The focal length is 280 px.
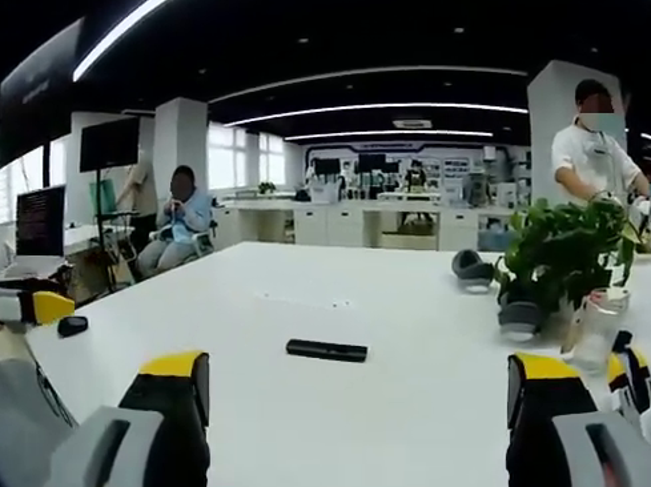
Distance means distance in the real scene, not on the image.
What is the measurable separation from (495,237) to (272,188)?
11.988 feet

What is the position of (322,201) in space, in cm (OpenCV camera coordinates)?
(-3.2, -45.5, 304.4)

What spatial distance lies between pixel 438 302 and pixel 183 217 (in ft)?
6.72

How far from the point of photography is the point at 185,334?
54.8 centimetres

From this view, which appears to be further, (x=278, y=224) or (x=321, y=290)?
(x=278, y=224)

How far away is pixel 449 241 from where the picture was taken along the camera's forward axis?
100.61 inches

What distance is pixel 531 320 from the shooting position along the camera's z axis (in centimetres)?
40.3

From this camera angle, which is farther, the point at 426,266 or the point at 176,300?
the point at 426,266

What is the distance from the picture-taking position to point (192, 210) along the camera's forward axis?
2.10m

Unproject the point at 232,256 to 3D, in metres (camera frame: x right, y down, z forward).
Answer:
(-0.408, 0.057, 1.184)

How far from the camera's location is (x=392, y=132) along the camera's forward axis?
4.59m

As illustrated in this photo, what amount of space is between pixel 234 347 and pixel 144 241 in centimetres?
224.9

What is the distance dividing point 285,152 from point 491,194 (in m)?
3.73

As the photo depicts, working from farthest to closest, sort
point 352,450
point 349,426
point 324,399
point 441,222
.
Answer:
1. point 441,222
2. point 324,399
3. point 349,426
4. point 352,450

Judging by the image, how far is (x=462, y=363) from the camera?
42.4cm

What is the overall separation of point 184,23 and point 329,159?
11.737 ft

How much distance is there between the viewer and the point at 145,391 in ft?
0.23

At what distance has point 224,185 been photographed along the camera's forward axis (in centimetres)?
486.0

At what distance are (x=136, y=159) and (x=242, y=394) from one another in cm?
189.4

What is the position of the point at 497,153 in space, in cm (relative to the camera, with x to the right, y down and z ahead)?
(297.5, -157.8, 408.1)

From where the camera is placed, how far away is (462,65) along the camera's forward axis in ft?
7.58

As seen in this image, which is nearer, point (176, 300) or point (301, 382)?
point (301, 382)

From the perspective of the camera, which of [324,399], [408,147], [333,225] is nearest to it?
[324,399]
